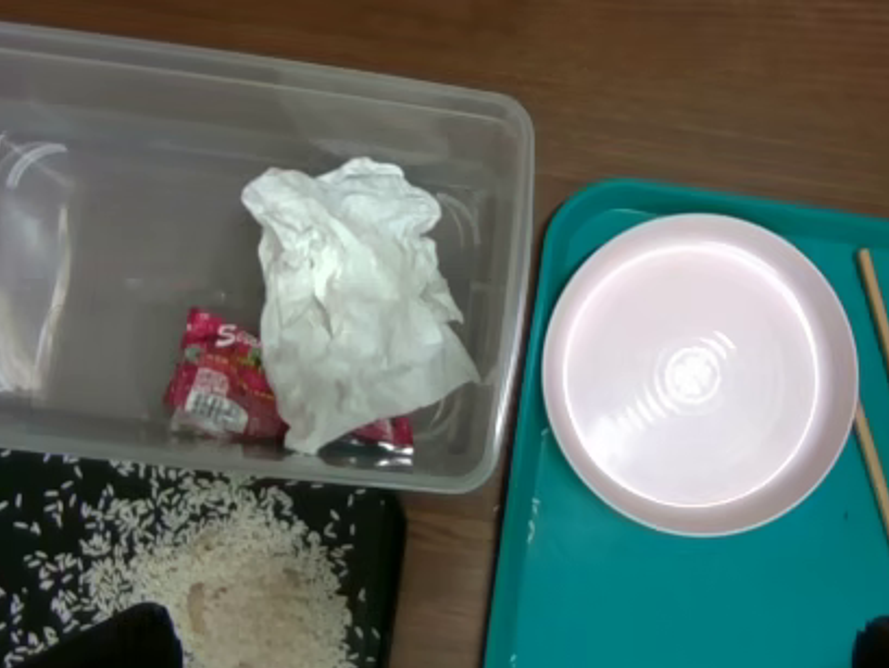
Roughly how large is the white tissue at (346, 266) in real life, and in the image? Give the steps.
True size: about 13.6 cm
Endpoints: (326, 175), (381, 417)
Size in pixels = sqrt((381 - 326)^2 + (417 - 175)^2) = 248 px
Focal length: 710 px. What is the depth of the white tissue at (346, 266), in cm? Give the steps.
Distance from the camera = focal length * true size / size in pixels = 710 * 13.6 / 248 = 38.9 cm
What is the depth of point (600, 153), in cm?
43.5
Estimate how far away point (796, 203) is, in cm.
44.1
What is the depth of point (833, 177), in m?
0.444
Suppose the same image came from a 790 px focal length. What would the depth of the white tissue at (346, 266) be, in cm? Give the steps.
Distance from the camera = focal length * true size / size in pixels = 790 * 13.6 / 248 = 43.3 cm
